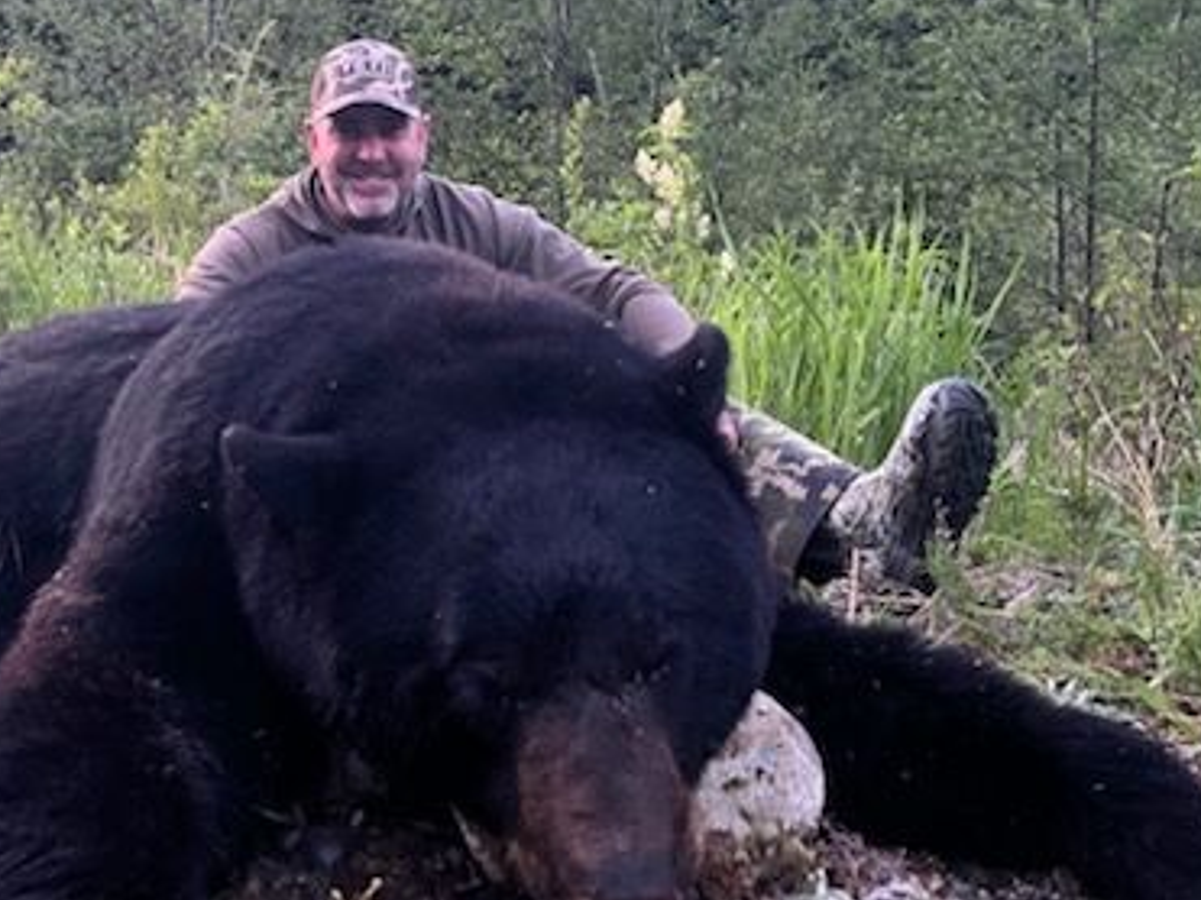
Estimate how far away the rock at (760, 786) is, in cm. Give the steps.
Edges: (763, 692), (763, 853)
True size ~ 16.3 cm
Size in pixels = 853 - 692 = 161 px
Focal length ~ 1770 px
Distance from the camera = focal length * true size / size in pixels = 1770 * 16.3 / 161 = 179.2 cm
